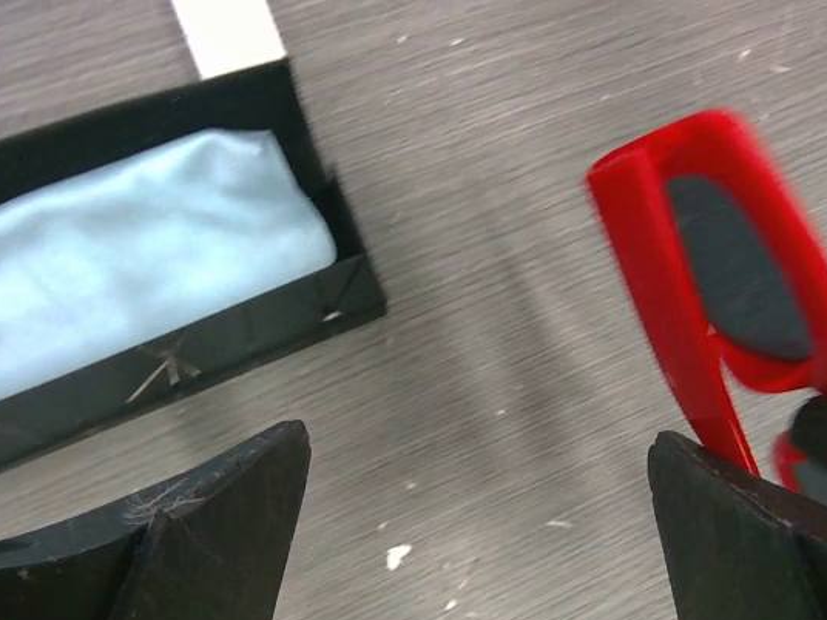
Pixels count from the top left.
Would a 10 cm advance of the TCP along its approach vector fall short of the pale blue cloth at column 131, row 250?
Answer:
No.
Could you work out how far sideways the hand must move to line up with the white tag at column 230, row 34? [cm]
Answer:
8.6 cm left to line up with the white tag at column 230, row 34.
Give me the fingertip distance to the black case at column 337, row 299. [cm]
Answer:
The gap is 8.0 cm.
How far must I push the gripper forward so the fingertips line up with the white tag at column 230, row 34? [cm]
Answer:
That'd be 13.8 cm.
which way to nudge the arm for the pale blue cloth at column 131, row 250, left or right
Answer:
Left!
